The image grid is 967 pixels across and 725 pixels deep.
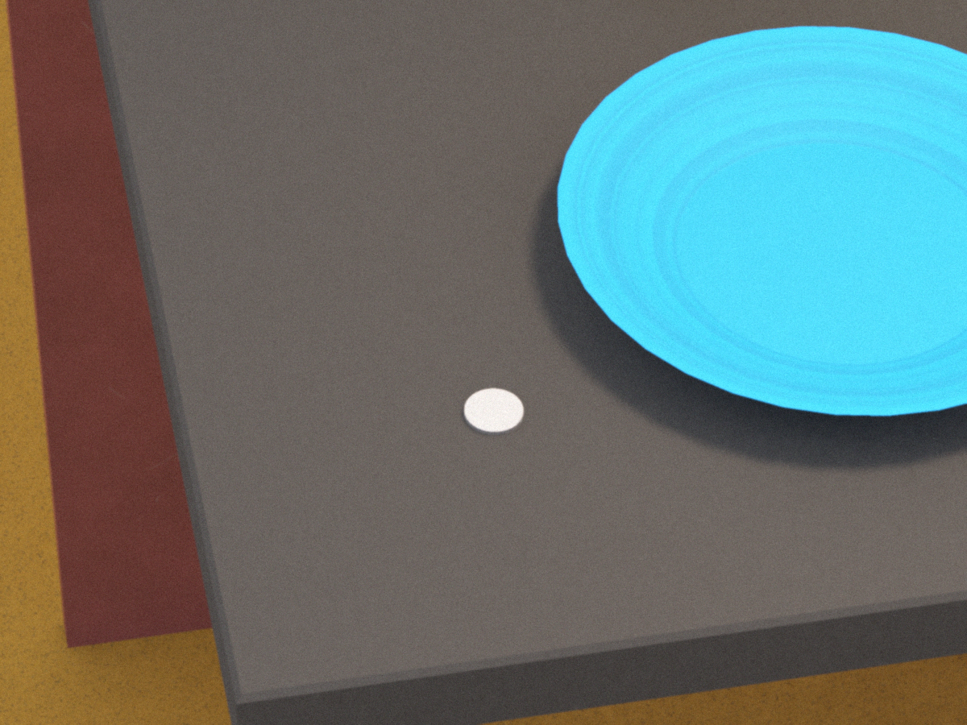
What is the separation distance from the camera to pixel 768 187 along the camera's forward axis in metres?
1.214

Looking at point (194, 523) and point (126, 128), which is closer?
point (194, 523)

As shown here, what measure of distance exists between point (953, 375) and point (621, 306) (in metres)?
0.107

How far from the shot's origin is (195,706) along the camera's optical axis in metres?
2.122

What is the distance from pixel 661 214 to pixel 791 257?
0.046m

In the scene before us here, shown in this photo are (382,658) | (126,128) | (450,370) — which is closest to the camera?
(382,658)

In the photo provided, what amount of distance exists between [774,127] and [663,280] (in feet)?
0.286

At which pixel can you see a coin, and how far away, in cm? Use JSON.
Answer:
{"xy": [493, 412], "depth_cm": 114.0}

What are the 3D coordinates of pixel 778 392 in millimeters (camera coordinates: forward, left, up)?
(1123, -92, -9)

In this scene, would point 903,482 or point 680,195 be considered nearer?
point 903,482

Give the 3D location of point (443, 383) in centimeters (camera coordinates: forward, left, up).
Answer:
(115.1, 1.3, -0.7)

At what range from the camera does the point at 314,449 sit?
3.704 feet

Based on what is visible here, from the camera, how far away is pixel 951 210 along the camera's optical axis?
1208mm

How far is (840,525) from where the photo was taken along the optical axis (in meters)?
1.111

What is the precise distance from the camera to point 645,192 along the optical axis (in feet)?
3.944

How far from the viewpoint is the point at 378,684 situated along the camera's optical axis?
41.95 inches

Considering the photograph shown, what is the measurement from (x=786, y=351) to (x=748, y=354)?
0.015 metres

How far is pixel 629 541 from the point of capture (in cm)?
110.5
